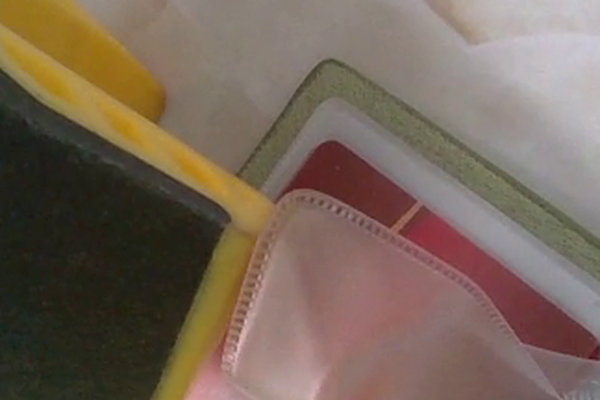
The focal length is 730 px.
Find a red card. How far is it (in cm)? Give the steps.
Pixel: (334, 169)
Edges: (306, 163), (599, 347)
Apparent size = sqrt((599 - 306)^2 + (347 - 163)^2) = 346 px
Real size: about 5.7 cm
Depth = focal length * real size / apparent size = 730 * 5.7 / 346 = 12.0 cm
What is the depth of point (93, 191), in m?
0.07
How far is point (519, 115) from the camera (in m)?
0.12
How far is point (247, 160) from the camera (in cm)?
13.9
